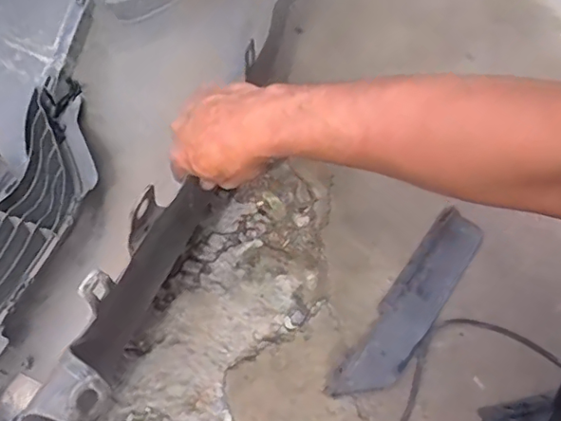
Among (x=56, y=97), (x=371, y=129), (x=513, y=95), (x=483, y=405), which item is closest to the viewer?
(x=513, y=95)

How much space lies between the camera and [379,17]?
1.147 metres

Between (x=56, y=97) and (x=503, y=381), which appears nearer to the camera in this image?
(x=503, y=381)

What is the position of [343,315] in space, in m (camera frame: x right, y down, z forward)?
(0.087, 0.146, 0.737)

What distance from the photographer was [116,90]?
2.708ft

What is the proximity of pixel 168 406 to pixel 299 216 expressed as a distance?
1.134 feet

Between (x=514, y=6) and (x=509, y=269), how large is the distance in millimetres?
659

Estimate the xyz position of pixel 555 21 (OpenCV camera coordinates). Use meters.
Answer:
(0.584, -0.402, 1.125)

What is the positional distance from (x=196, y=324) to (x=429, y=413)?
32.8 cm

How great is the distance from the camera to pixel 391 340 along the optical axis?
70.9 cm

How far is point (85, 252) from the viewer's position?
0.747m

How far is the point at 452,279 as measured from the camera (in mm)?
779

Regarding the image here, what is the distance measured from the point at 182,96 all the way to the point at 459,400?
1.968 ft

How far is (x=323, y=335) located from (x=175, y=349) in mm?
203

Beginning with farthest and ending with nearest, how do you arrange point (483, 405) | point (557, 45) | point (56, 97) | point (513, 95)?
point (557, 45), point (56, 97), point (483, 405), point (513, 95)

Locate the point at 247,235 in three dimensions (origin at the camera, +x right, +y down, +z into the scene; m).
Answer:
(-0.052, 0.040, 0.835)

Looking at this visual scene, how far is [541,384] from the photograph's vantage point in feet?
2.281

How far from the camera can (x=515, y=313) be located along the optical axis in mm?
761

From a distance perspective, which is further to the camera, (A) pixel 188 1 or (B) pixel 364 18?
(B) pixel 364 18

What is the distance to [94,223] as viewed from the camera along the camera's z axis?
2.485 ft

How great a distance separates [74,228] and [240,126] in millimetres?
404

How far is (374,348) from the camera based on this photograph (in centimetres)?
70.4

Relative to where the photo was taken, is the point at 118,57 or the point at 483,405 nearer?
the point at 483,405
